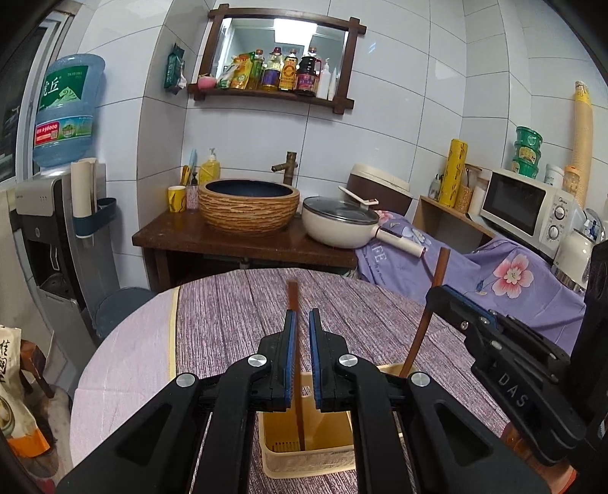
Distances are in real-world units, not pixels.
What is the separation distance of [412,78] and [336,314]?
4.075 feet

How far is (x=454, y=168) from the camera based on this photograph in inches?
37.03

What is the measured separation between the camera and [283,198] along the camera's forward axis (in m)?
0.743

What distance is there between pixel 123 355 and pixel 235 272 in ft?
1.117

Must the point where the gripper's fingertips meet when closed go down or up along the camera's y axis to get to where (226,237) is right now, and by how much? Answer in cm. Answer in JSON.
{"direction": "up", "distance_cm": 9.7}

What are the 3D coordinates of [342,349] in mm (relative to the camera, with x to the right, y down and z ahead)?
(15, 38, 88)

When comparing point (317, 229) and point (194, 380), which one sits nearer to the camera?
point (194, 380)

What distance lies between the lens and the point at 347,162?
1073 millimetres

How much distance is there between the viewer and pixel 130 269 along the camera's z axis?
2.536ft

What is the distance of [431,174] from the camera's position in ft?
3.709

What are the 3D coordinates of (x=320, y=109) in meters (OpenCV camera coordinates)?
(0.077, -0.689, 0.945)

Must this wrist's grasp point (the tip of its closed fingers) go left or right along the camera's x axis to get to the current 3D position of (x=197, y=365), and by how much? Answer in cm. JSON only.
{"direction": "left", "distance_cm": 16.7}

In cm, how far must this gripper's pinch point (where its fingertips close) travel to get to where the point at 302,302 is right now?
38.2

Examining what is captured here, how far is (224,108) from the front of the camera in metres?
0.893

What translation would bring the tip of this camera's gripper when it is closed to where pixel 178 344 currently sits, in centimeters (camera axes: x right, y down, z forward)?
(-20.9, 11.3, 20.0)

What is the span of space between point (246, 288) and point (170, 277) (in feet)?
1.470

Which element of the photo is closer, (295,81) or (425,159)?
(295,81)

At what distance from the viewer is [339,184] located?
1121mm

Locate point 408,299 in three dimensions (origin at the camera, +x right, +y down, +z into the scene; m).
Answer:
(0.279, 0.117, 0.570)

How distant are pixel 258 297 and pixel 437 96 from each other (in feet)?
4.479

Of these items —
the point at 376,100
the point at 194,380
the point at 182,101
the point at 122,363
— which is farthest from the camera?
the point at 376,100

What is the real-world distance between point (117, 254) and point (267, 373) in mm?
1003

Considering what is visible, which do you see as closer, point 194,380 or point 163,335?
point 194,380

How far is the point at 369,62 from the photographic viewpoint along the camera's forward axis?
0.833 metres

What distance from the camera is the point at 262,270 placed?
59.4 cm

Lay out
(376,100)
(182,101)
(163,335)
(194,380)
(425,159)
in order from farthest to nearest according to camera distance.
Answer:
1. (425,159)
2. (376,100)
3. (182,101)
4. (163,335)
5. (194,380)

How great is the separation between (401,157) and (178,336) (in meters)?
1.228
